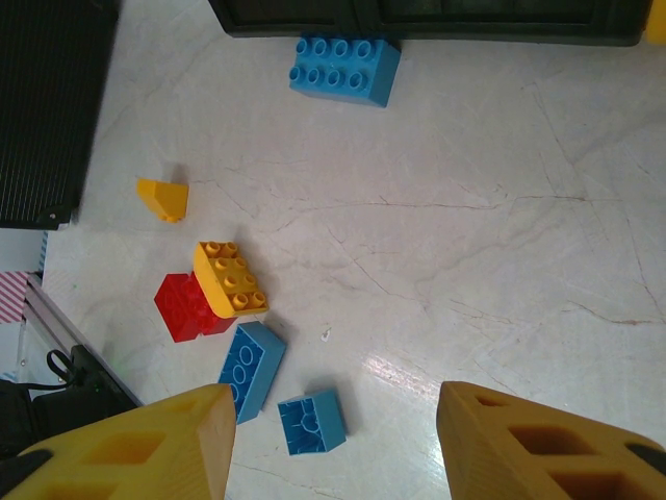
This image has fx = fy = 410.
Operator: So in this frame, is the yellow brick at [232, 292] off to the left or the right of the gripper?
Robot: left
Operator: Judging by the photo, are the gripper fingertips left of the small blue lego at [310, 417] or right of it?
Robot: right
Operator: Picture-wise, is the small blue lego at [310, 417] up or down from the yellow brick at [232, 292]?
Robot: down
